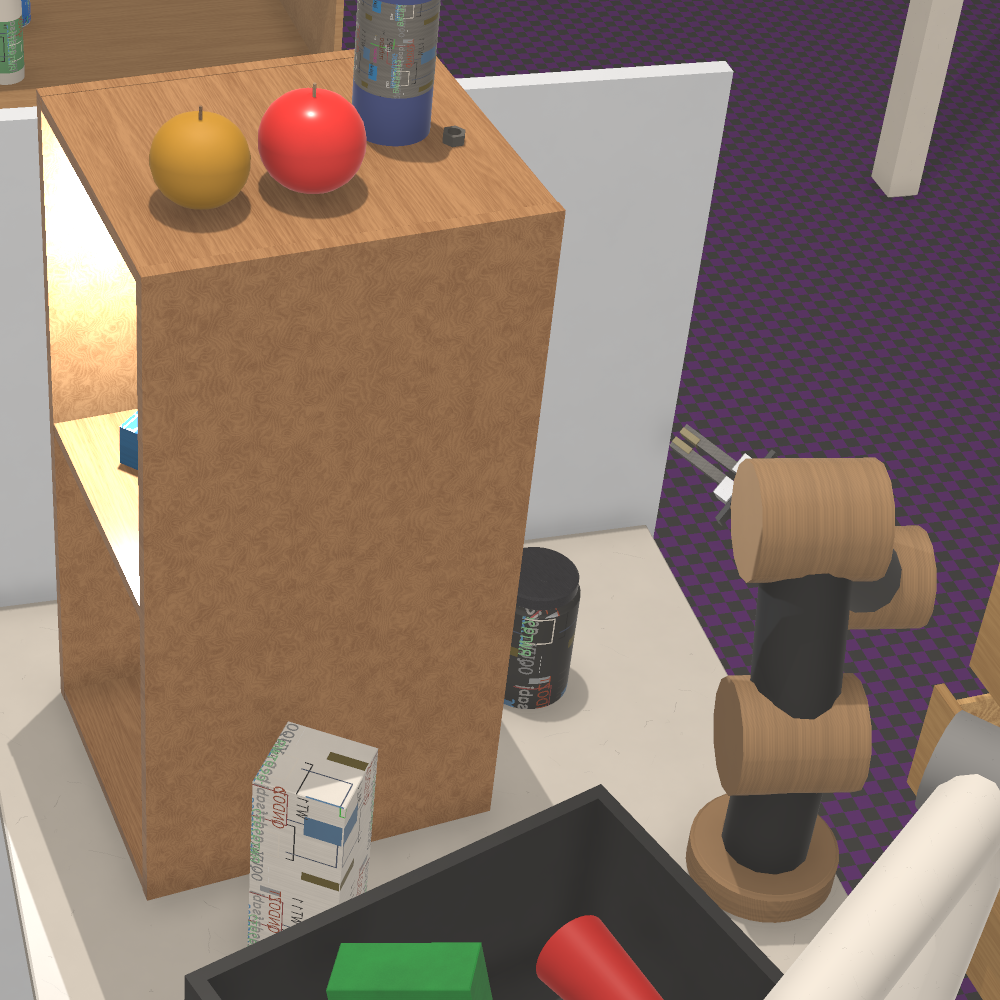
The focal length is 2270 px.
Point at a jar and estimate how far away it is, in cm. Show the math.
Location: (542, 629)
Opposite edges: (534, 708), (554, 551)
Size in pixels = sqrt((554 - 534)**2 + (708 - 551)**2) = 158 px
True size ~ 15.1 cm
Distance = focal length * true size / size in pixels = 2270 * 15.1 / 158 = 216.9 cm
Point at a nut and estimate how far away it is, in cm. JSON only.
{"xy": [453, 136], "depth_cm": 169.3}
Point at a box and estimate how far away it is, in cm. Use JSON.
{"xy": [309, 828], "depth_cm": 176.6}
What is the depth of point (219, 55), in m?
2.821
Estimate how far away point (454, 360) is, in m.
1.685
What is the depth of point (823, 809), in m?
2.957
